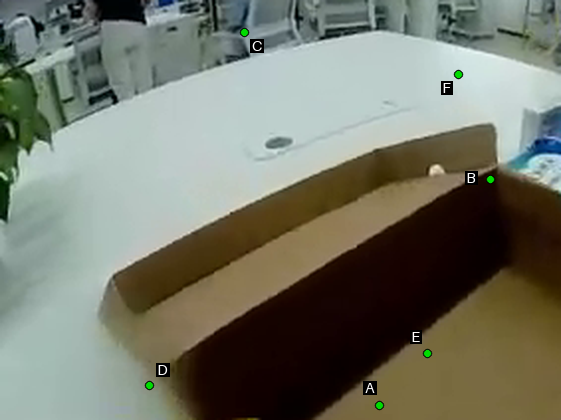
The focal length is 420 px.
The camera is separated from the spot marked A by 24.7 centimeters.
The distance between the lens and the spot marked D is 30.1 centimeters.
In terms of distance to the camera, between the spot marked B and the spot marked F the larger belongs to the spot marked F.
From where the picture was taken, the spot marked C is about 259.2 centimeters away.
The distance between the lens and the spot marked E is 27.1 centimeters.
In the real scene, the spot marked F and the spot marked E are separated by 70.4 centimeters, point to point.
